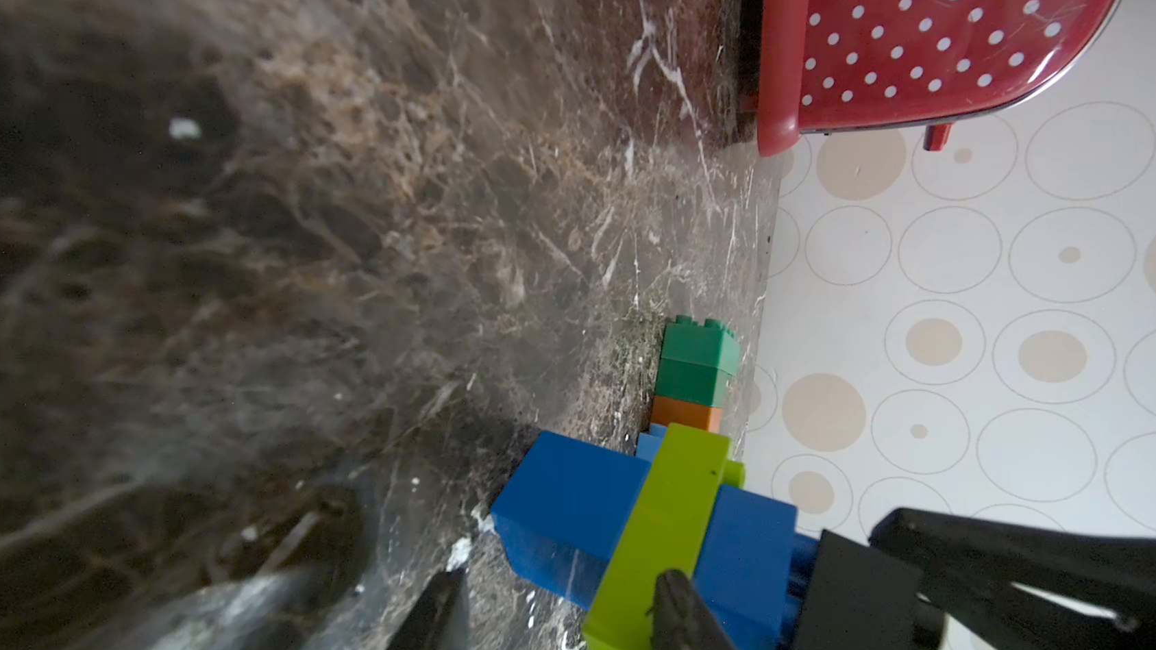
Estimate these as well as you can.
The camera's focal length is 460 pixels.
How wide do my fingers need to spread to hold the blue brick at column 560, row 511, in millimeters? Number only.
36
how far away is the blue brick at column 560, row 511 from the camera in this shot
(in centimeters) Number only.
12.8
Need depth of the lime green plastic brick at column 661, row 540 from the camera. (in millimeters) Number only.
115
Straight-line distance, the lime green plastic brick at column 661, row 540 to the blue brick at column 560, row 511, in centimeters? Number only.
2.9
